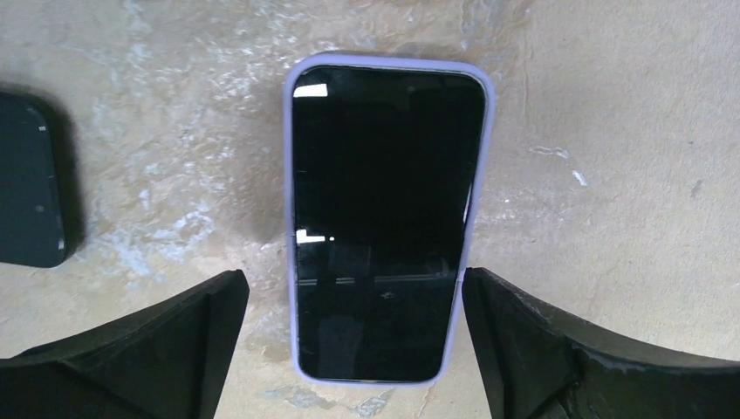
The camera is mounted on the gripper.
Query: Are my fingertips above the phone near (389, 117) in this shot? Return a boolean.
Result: False.
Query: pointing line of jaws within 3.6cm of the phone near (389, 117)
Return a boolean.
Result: False
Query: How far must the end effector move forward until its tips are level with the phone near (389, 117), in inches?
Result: 1.3in ahead.
